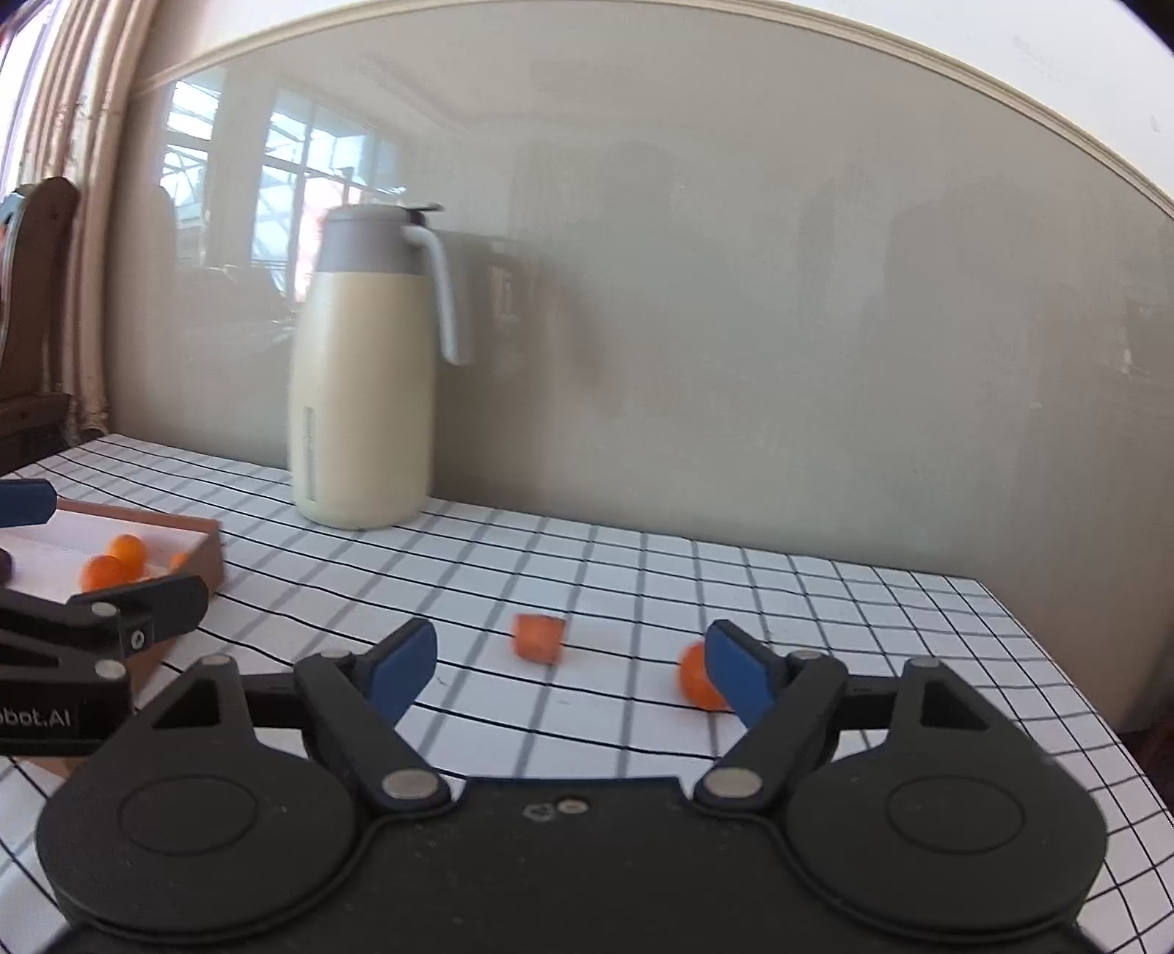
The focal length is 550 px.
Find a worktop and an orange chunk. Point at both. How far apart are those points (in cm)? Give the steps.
Worktop: pixel (844, 610), depth ≈ 41.6 cm
Orange chunk: pixel (540, 637), depth ≈ 31.1 cm
Offset in the image plane ≈ 24.7 cm
Depth offset = 41.6 - 31.1 = 10.5 cm
Total distance = √(offset in the image plane² + depth offset²) = √(24.7² + 10.5²) = 26.8 cm
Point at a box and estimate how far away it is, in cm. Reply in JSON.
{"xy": [210, 547], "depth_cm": 31.2}
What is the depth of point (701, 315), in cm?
48.6
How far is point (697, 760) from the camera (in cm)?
25.3
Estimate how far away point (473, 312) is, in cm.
51.6
